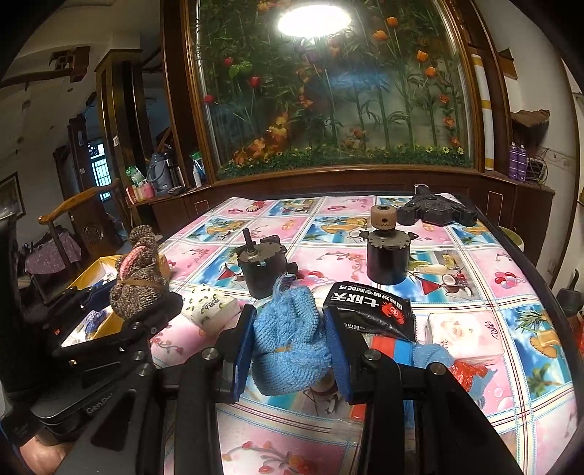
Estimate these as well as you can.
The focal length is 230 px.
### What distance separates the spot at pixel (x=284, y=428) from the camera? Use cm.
13.6 centimetres or so.

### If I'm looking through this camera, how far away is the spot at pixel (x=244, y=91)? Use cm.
Looks like 119.4 centimetres.

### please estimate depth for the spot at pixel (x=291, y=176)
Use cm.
132.2 centimetres or so.

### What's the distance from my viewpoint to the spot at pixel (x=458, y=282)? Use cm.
It's about 23.4 centimetres away.

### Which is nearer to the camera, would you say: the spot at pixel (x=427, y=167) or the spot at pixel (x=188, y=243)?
The spot at pixel (x=188, y=243), by the look of it.

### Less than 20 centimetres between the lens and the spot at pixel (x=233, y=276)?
no

